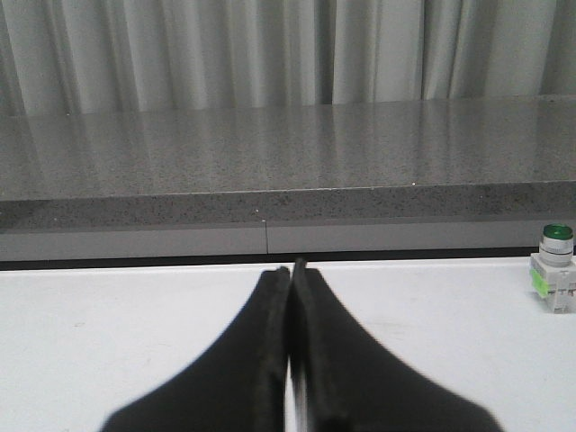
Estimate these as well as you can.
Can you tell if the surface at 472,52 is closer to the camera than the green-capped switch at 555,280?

Nope.

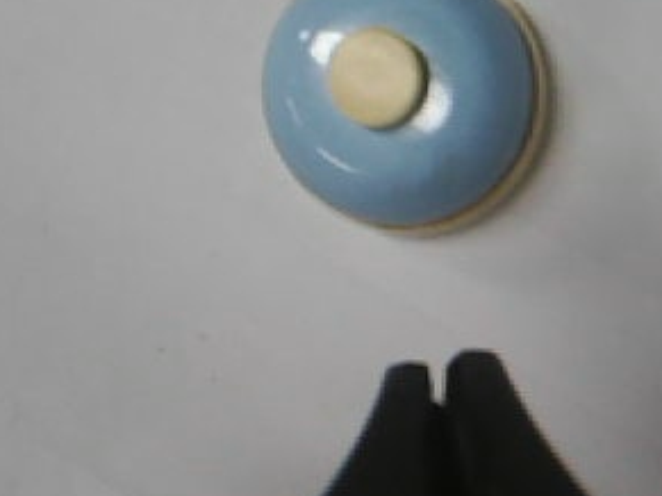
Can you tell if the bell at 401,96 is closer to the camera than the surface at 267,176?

Yep.

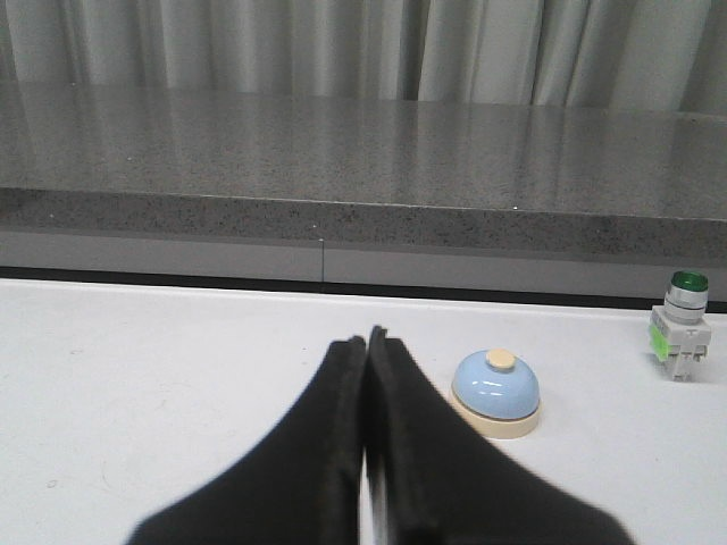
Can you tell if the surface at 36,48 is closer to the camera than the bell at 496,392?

Nope.

